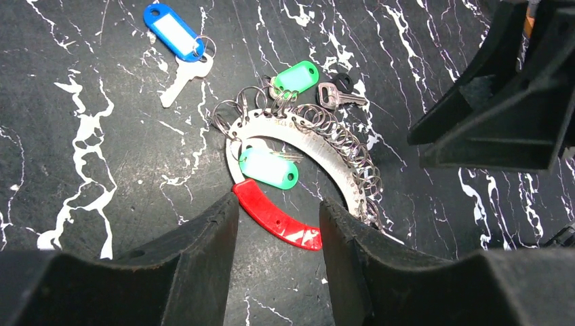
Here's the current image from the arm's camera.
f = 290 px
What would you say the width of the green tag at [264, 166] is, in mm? 23 millimeters.
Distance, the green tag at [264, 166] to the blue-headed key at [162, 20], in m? 0.126 meters.
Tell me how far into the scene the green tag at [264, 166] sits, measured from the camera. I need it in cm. 21.8 centimeters.
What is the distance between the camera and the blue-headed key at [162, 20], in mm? 204 millimeters.
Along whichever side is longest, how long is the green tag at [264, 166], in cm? 4.8 centimeters.
